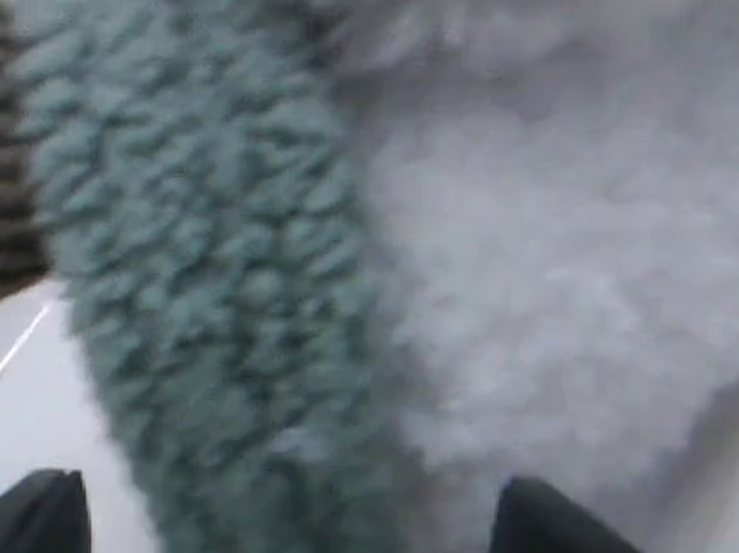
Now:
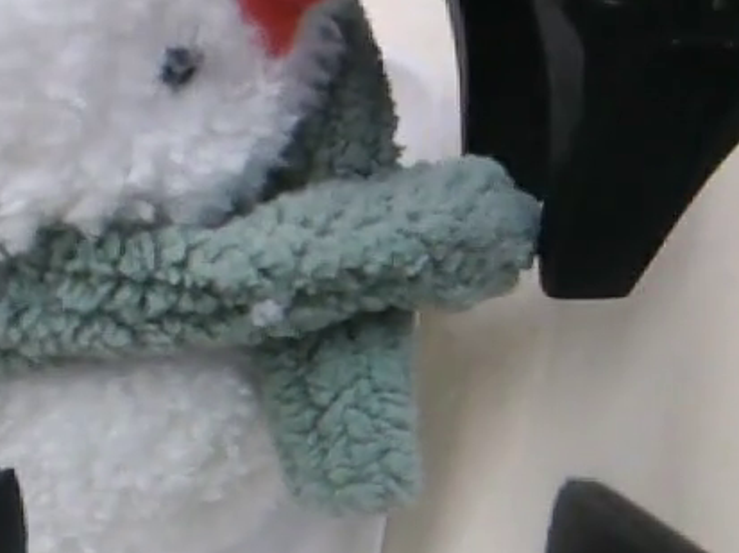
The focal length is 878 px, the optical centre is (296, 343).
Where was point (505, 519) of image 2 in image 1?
out of view
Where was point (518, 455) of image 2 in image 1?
out of view
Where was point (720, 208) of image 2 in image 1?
out of view
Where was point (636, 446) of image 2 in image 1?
out of view
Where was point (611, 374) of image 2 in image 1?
out of view
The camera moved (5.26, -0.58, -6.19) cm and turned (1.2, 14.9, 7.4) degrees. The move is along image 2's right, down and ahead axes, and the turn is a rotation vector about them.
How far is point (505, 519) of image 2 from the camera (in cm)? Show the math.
Match in image 1: out of view, so can't triangulate
Depth by eye ≈ 24.6 cm
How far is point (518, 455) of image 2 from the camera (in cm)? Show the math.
Match in image 1: out of view, so can't triangulate
Depth by eye ≈ 25.4 cm
